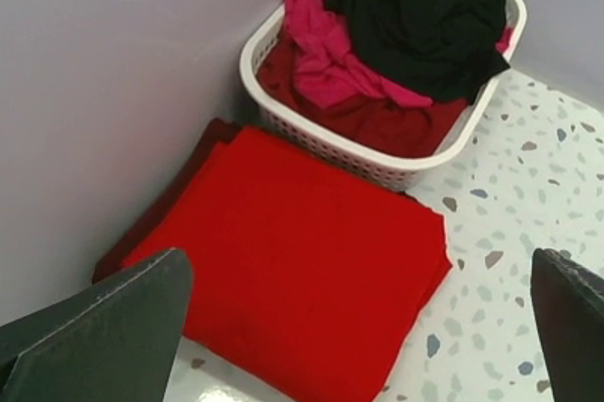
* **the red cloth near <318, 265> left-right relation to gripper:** left
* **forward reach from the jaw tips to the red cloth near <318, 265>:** 18.9 centimetres
